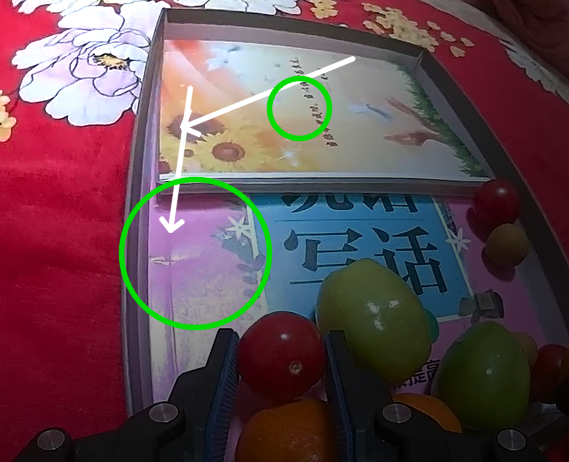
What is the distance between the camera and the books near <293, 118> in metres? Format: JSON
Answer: {"answer_m": 0.216}
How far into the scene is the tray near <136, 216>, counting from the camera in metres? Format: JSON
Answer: {"answer_m": 0.142}
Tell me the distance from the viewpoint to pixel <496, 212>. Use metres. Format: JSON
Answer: {"answer_m": 0.202}
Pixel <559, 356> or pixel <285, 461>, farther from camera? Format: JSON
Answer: {"answer": "pixel <559, 356>"}
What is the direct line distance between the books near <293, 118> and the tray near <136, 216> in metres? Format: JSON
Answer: {"answer_m": 0.115}
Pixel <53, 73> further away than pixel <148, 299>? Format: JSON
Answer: {"answer": true}
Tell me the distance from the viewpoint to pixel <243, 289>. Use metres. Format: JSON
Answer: {"answer_m": 0.157}
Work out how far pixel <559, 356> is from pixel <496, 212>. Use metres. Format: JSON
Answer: {"answer_m": 0.093}
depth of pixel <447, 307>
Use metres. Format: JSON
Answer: {"answer_m": 0.176}
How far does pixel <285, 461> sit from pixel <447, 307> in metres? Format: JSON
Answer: {"answer_m": 0.122}
